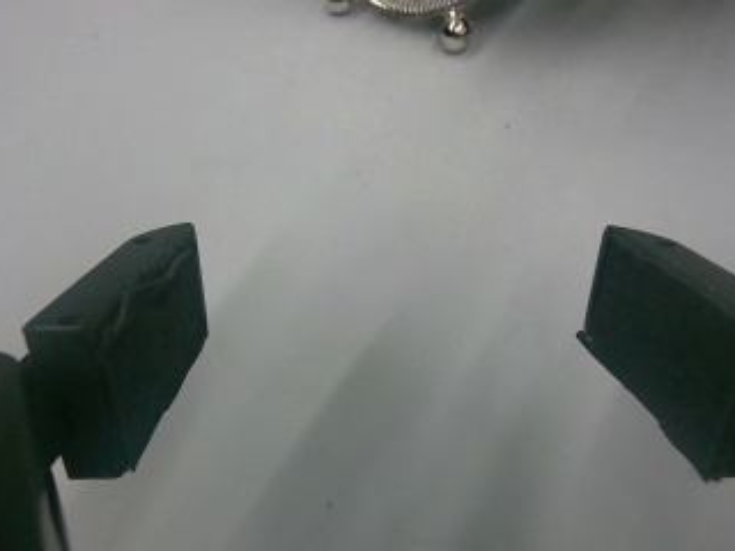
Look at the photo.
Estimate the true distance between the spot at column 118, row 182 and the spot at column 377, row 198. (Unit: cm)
9.6

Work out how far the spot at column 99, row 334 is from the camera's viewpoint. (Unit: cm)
6.7

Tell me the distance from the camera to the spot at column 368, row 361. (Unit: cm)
13.3

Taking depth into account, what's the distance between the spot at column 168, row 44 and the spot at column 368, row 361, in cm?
17.6

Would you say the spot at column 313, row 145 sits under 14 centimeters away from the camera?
no

